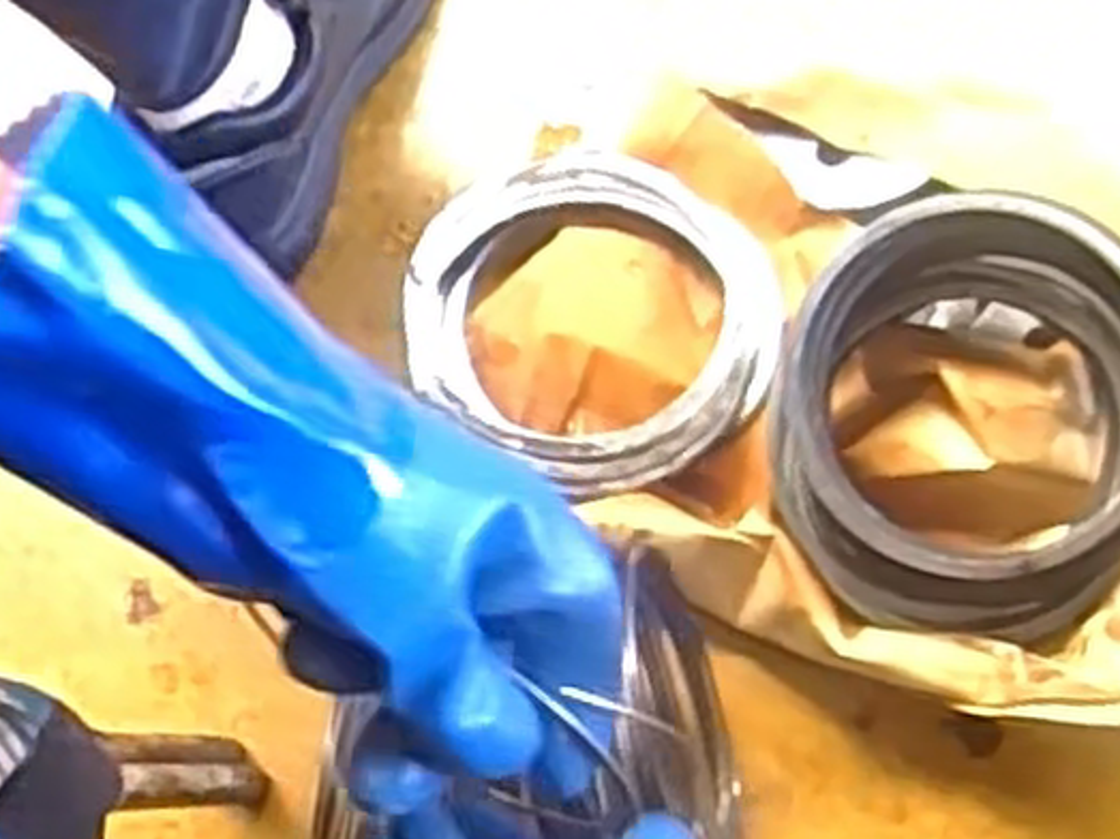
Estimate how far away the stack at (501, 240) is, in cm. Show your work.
Endpoints: (402, 322), (785, 322)
True size ~ 18.6 cm
Size in pixels = 785 - 402 = 383 px
Focal length ~ 1580 px
Depth = focal length * true size / size in pixels = 1580 * 18.6 / 383 = 76.7 cm
